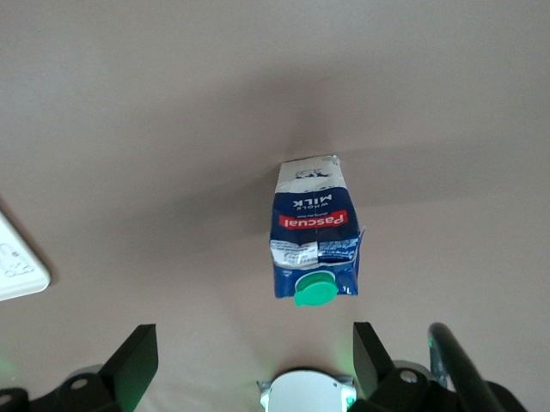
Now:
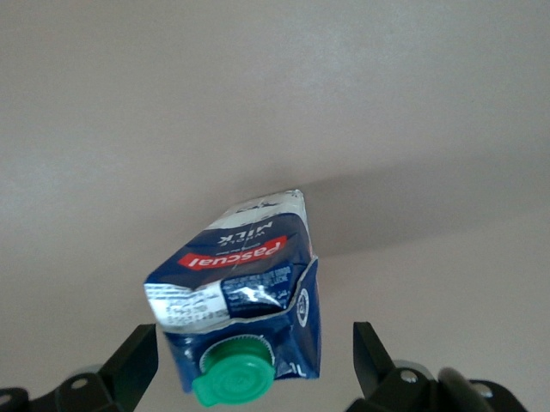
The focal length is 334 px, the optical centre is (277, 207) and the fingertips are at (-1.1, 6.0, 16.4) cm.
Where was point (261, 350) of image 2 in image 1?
[331, 279]
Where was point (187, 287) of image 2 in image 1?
[296, 243]
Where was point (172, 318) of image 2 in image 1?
[286, 260]
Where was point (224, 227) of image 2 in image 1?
[292, 192]
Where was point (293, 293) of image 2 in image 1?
[355, 251]
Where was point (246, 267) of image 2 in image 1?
[327, 233]
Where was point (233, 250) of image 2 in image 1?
[308, 215]
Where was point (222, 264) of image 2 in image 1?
[305, 226]
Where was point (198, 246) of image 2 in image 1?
[281, 209]
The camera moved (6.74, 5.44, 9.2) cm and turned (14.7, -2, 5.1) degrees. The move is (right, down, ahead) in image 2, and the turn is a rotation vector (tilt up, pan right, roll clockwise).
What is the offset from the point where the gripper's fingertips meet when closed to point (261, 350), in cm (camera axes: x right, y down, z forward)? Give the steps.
In image 1: (331, 279)
Lens distortion: small
Without the rotation = (331, 279) rotated by (-14.7, 2, -5.1) degrees = (360, 371)
Disparity in x = 360 - 261 = 99 px
Pixels from centre = 360 - 277 = 83 px
Depth = (focal length × move right - pixels from centre × move ahead) / disparity = (334 × 6.74 - 83 × 9.2) / 99 = (2251.16 - 763.6) / 99 = 1487.56 / 99 = 15.0 cm
Right of the camera = (x - centre x) × depth / focal length = (261 - 277) × 15.0 / 334 = -0.7 cm
Down from the camera = (y - centre y) × depth / focal length = (350 - 207) × 15.0 / 334 = 6.4 cm
From the fingertips = (right, down, depth) - fingertips = (-0.7, 6.4, 15.0) - (-1.1, 6.0, 16.4) = (0.4, 0.4, -1.4) cm
Between the fingers? yes
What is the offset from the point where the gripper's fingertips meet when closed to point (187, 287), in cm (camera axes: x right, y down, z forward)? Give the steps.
In image 1: (296, 243)
Lens distortion: small
Without the rotation = (296, 243) rotated by (-14.7, 2, -5.1) degrees = (317, 332)
Disparity in x = 317 - 187 = 130 px
Pixels from centre = 317 - 277 = 40 px
Depth = (focal length × move right - pixels from centre × move ahead) / disparity = (334 × 6.74 - 40 × 9.2) / 130 = (2251.16 - 368) / 130 = 1883.16 / 130 = 14.5 cm
Right of the camera = (x - centre x) × depth / focal length = (187 - 277) × 14.5 / 334 = -3.9 cm
Down from the camera = (y - centre y) × depth / focal length = (287 - 207) × 14.5 / 334 = 3.5 cm
From the fingertips = (right, down, depth) - fingertips = (-3.9, 3.5, 14.5) - (-1.1, 6.0, 16.4) = (-2.8, -2.5, -1.9) cm
Between the fingers? no
